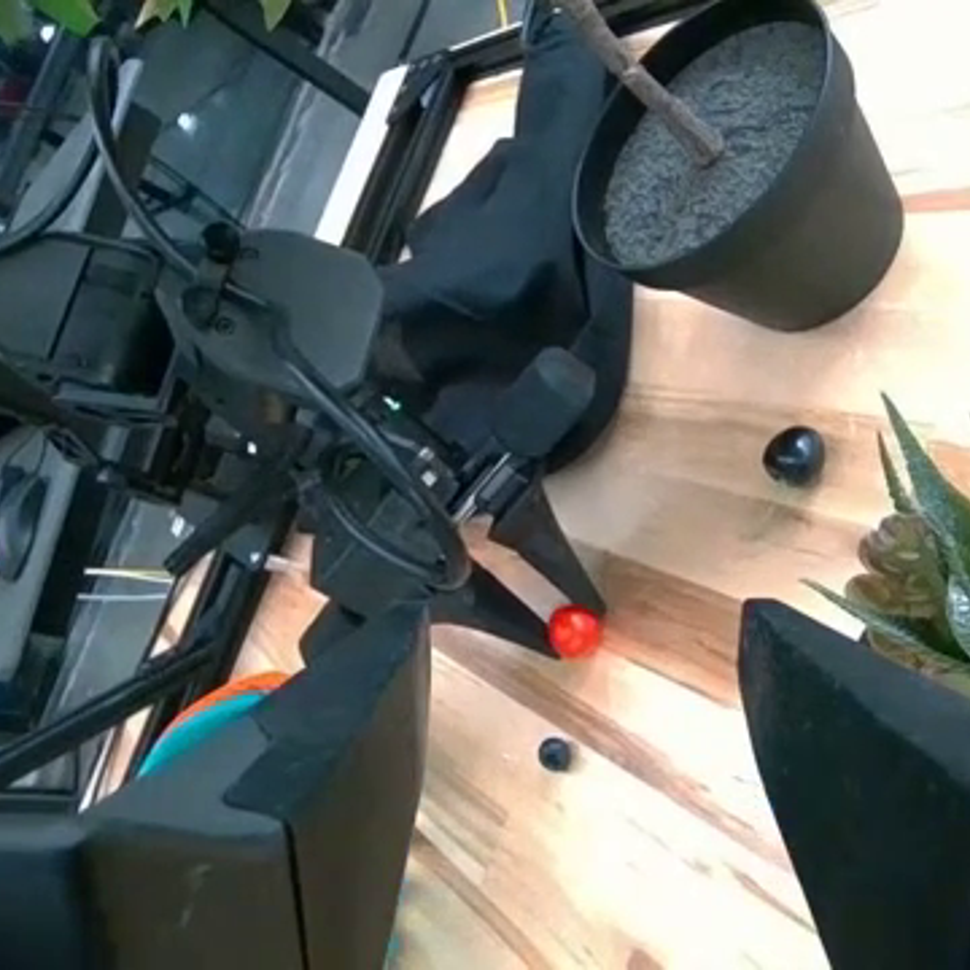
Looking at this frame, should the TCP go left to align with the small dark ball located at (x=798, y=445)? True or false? false
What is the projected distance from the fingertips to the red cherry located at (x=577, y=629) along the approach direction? 265 mm
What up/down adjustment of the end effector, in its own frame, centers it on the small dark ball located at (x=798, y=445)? 52 mm down
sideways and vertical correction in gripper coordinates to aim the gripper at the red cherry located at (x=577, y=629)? 19 mm right; 151 mm down
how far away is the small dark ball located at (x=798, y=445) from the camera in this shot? 352 mm
